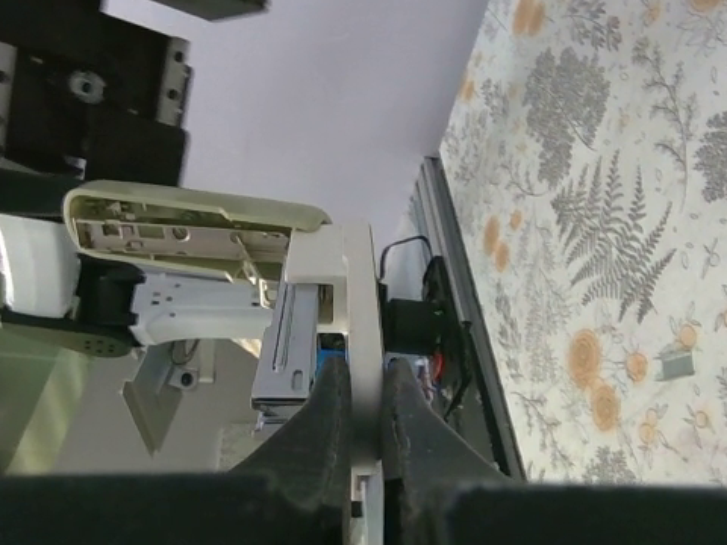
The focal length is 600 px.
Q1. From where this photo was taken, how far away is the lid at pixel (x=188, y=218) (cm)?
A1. around 21.0 cm

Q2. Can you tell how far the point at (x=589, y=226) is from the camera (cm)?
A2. around 41.2 cm

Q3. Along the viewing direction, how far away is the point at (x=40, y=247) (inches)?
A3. around 19.3 in

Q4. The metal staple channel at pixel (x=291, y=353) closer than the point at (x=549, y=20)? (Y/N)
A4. Y

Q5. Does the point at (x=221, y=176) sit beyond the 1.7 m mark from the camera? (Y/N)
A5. N

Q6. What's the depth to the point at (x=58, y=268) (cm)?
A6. around 52.3 cm

